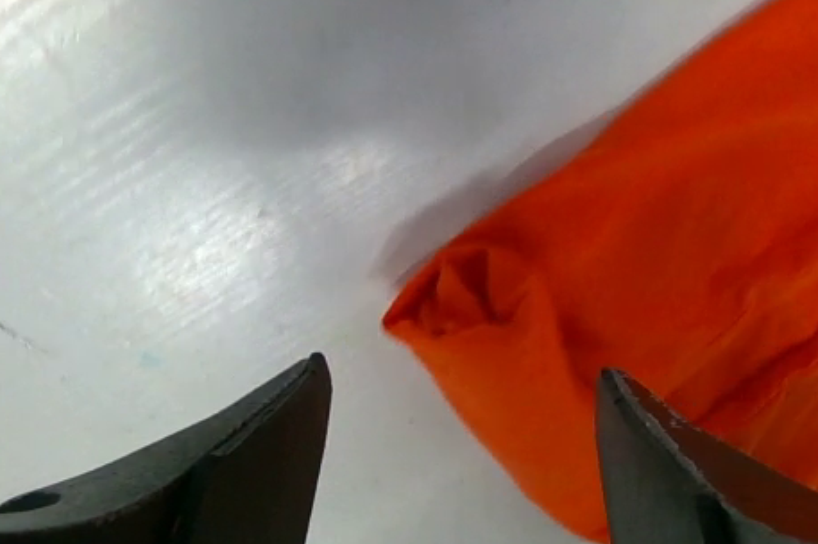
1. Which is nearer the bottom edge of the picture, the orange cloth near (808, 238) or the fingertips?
The fingertips are closer to the bottom edge than the orange cloth near (808, 238).
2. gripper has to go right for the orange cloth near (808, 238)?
yes
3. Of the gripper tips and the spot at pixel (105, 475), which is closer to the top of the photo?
The gripper tips are nearer the top of the photo than the spot at pixel (105, 475).
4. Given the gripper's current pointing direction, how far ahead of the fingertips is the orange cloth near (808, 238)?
Estimated 9.2cm.
